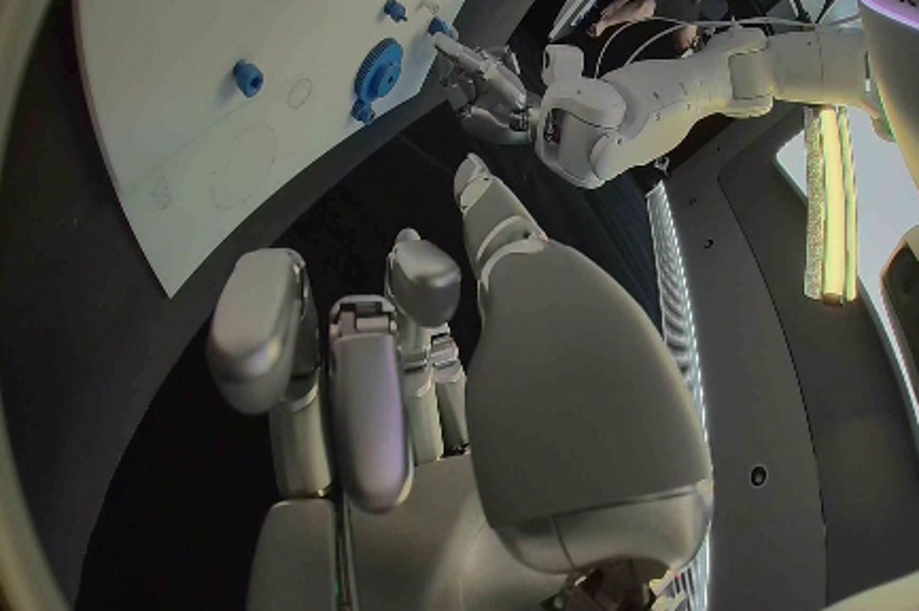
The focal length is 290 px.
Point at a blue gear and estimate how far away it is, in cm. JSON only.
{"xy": [380, 68], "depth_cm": 23.8}
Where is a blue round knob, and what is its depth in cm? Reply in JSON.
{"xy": [253, 83], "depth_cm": 10.5}
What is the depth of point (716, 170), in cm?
201.3
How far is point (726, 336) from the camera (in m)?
1.27
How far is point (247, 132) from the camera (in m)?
0.14
